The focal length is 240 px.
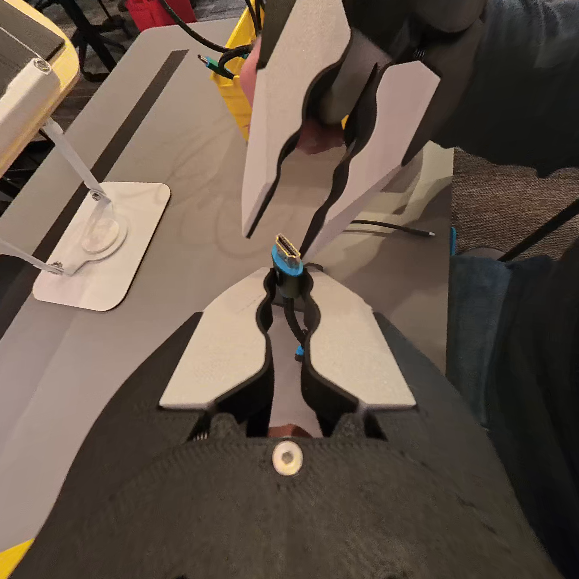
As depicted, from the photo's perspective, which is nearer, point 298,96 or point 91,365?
point 298,96

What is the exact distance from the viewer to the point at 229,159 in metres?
0.41

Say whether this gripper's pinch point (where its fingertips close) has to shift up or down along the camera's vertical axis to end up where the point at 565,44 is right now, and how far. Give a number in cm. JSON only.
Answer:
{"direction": "up", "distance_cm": 16.3}

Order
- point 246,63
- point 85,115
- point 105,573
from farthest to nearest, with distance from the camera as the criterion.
point 85,115
point 246,63
point 105,573

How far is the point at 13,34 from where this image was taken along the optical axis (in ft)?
0.82

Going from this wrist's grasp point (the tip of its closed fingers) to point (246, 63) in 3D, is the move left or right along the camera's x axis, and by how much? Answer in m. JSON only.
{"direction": "left", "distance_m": 0.024}

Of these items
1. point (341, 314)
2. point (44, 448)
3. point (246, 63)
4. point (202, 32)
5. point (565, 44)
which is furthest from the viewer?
point (202, 32)

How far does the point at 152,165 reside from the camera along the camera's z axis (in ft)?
1.44

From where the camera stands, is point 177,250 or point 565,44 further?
point 177,250

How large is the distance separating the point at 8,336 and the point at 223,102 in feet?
1.73

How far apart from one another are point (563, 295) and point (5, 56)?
57.2cm

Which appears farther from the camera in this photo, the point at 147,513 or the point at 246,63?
the point at 246,63

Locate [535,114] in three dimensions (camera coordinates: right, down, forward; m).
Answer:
(0.202, -0.143, 0.199)

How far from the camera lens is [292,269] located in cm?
11.0

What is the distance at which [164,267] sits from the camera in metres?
0.35

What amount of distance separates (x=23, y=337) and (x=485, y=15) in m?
0.59

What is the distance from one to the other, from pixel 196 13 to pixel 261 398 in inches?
136.35

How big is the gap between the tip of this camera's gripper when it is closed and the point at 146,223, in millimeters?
342

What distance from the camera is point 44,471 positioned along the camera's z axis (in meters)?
0.27

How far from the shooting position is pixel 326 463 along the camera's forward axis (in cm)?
4.8

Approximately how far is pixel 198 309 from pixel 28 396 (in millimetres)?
242

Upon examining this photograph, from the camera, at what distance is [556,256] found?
36.85 inches

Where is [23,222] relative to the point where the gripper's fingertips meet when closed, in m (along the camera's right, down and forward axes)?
(-0.482, -0.110, 0.297)

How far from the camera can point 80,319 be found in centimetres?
34.0

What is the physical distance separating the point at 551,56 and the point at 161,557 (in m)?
0.33

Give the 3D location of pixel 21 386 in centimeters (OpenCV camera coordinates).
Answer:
(-35.0, 12.6, 31.7)

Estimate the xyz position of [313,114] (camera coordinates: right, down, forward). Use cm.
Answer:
(1.5, -10.5, 14.6)
